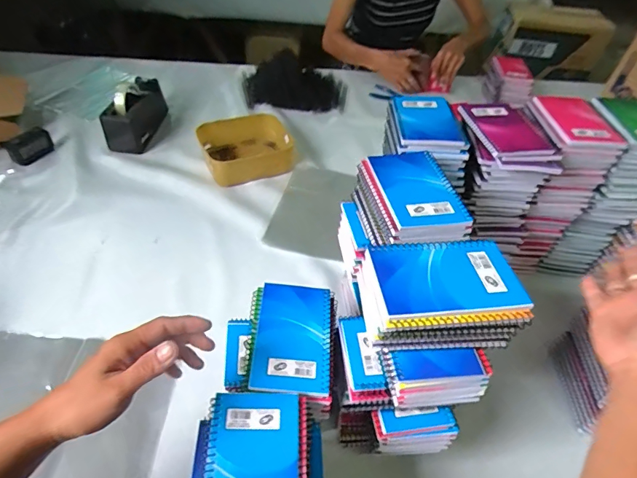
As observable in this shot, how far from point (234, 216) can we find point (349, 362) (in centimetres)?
44.8

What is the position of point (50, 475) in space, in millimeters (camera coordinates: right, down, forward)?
(-316, 279, 480)

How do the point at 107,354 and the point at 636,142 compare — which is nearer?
the point at 107,354

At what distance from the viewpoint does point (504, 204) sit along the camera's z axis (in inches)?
24.75

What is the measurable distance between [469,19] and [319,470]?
55.45 inches

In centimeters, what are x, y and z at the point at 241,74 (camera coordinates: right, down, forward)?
(-23.3, -49.4, 125.1)

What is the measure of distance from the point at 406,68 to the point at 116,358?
1071 mm

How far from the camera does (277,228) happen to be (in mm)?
808

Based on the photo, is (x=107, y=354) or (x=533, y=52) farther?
(x=533, y=52)

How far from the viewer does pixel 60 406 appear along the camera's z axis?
31.4 centimetres

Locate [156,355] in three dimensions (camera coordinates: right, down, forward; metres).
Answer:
(-0.129, 0.092, 0.327)

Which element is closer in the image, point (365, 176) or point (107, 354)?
point (107, 354)

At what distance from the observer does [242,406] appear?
15.84 inches

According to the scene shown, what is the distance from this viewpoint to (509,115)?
2.068 ft

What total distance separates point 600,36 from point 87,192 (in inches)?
91.30

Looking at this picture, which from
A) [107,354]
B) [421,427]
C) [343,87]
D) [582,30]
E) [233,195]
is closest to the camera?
[107,354]

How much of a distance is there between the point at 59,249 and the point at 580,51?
2357 millimetres

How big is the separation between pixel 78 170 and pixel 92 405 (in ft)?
2.128

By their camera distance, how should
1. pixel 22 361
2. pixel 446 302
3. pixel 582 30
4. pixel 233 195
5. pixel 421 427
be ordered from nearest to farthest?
pixel 446 302 → pixel 421 427 → pixel 22 361 → pixel 233 195 → pixel 582 30

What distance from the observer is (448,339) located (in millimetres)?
393

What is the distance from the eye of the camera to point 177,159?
894mm

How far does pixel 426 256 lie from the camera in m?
0.410

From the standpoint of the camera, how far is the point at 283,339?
46.5 cm
